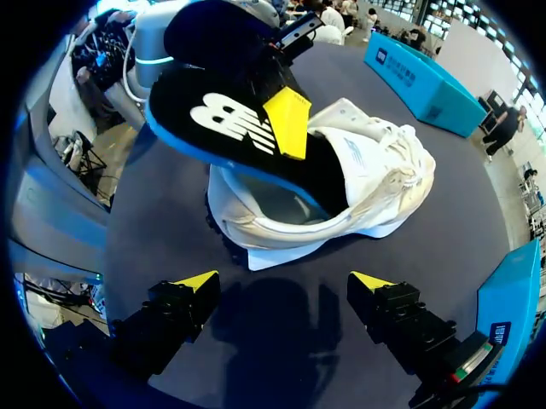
Operator: From where this photo was taken, how far away is the spot at pixel [230, 355] (m)? Leave out the unit.
Robot: 0.140
Operator: camera to the spot at pixel [167, 179] distance pls
(Unit: m) Leave out the unit.
Robot: 0.220
Operator: Between the spot at pixel [200, 341] and the spot at pixel [354, 208], which is at greater depth?
Robot: spot at pixel [200, 341]
Operator: camera to the spot at pixel [408, 273] distance pls
(Unit: m) Leave out the unit.
Robot: 0.180
Operator: Could you estimate how far the spot at pixel [345, 313] is from the camera (m)? Leave out the unit.
Robot: 0.164
Operator: What is the distance between the camera and the spot at pixel [183, 262] (m)? Leave out the unit.
Robot: 0.179
